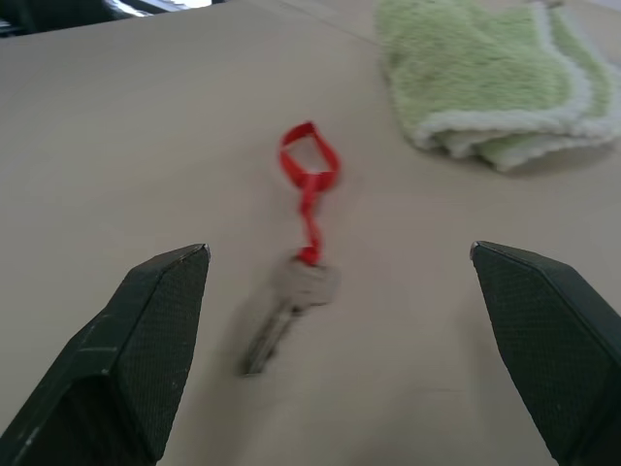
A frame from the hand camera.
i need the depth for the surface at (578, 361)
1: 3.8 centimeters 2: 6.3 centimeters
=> 2
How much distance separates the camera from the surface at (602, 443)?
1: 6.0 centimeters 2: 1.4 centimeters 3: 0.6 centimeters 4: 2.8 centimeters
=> 1
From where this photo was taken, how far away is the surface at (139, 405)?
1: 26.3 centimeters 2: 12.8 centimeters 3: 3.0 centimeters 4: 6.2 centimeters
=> 4
